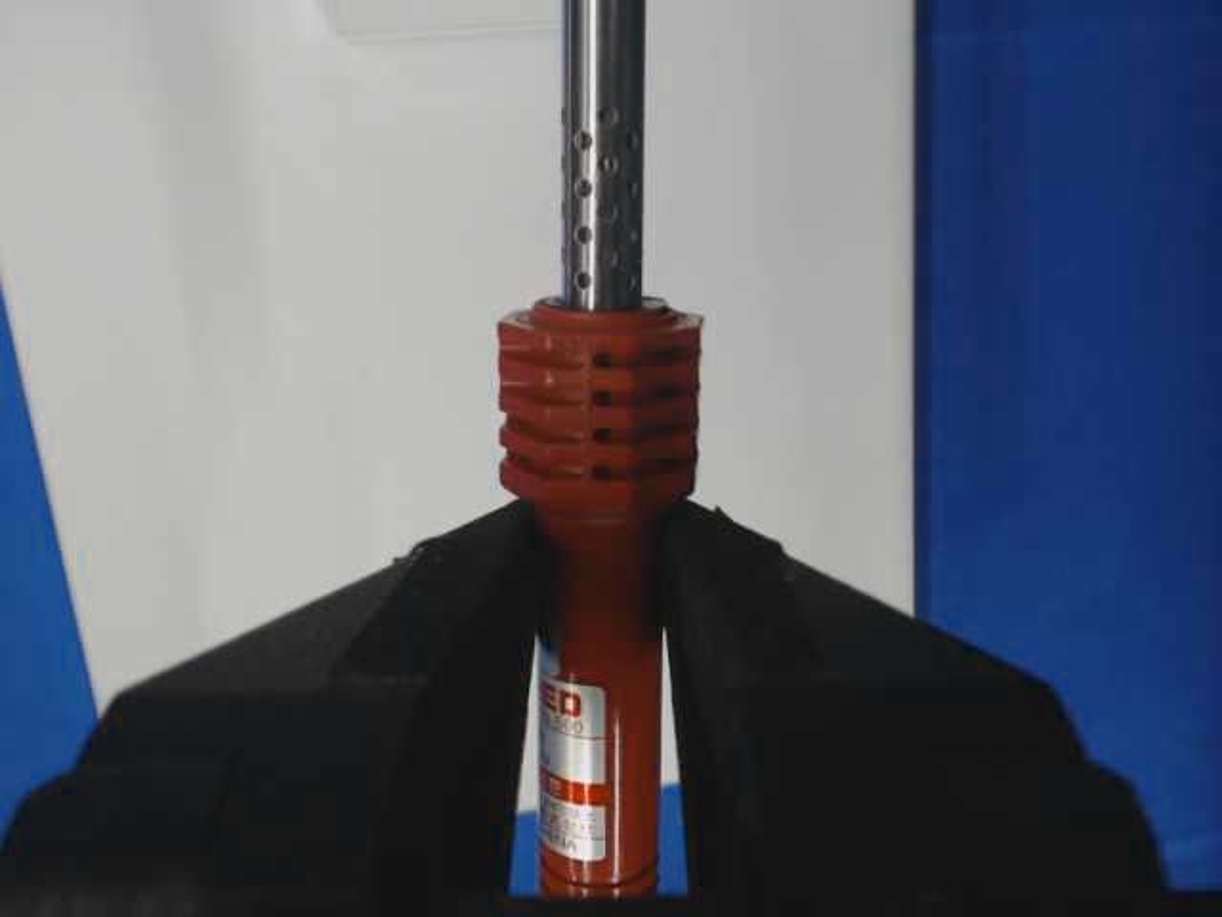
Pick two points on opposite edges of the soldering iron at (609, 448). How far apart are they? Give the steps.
True size: about 2.4 cm
Edge pixels: (503, 448), (695, 448)
Size in the image = 695 - 503 = 192 px
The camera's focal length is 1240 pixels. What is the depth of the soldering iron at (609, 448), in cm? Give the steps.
Distance from the camera = focal length * true size / size in the image = 1240 * 2.4 / 192 = 15.5 cm
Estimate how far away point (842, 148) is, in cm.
31.6
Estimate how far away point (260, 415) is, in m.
0.307
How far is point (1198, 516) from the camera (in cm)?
37.2
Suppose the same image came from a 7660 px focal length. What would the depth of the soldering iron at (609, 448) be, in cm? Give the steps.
Distance from the camera = focal length * true size / size in the image = 7660 * 2.4 / 192 = 95.8 cm
